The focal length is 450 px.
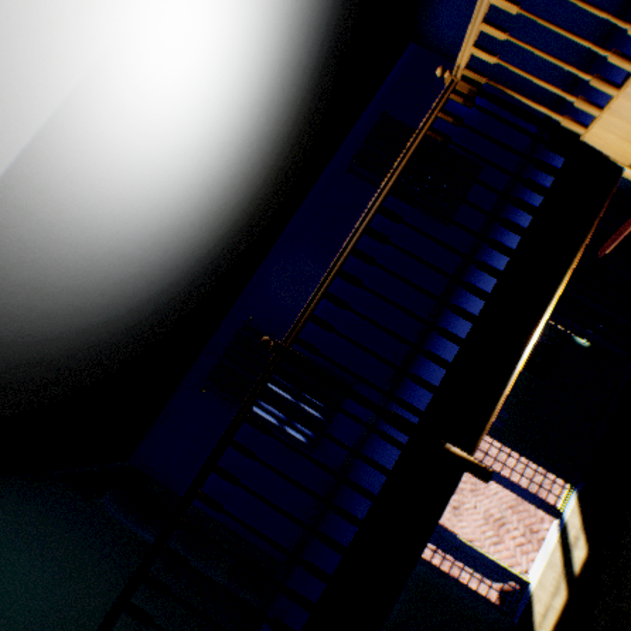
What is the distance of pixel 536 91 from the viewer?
8.97 m

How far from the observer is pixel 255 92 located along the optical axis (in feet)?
17.4

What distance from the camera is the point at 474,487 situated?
38.2 feet

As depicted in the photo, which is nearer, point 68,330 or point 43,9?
point 43,9

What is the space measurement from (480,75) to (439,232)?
5258mm

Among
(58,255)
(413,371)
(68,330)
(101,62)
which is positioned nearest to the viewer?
(101,62)

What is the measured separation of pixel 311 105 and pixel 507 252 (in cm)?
471

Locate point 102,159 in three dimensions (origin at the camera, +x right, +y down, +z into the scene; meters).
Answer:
(-1.69, -1.22, 3.76)

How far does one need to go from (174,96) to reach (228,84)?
82 centimetres

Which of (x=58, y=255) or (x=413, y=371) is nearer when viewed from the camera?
(x=58, y=255)

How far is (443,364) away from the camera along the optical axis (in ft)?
9.81

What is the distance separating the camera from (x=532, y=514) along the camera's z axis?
27.3 feet

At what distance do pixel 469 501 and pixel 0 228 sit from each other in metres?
11.7

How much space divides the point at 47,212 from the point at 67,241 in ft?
1.19

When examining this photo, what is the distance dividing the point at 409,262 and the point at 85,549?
21.6ft

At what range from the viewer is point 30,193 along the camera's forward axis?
332 cm

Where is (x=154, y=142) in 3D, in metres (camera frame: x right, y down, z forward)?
(-1.42, -1.52, 4.22)

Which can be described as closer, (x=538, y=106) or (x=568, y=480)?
(x=538, y=106)

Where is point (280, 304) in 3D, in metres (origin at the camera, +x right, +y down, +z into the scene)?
(-0.61, -0.15, 8.26)

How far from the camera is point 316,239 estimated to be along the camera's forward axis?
338 inches

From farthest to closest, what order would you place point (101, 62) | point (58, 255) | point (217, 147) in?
point (217, 147)
point (58, 255)
point (101, 62)

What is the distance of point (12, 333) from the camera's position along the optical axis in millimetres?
3816

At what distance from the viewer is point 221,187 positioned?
5.70 meters
